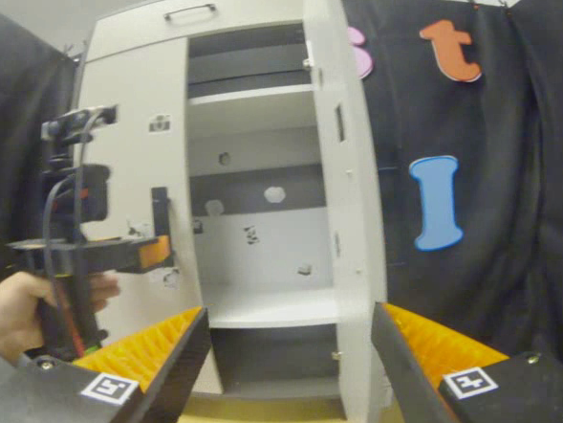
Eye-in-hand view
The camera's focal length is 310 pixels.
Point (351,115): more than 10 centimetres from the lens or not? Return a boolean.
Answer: true
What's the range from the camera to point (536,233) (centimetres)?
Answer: Roughly 78.7 centimetres.
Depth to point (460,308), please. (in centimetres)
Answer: The depth is 86.8 centimetres.
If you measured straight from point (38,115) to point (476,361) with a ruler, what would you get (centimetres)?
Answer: 129.0 centimetres
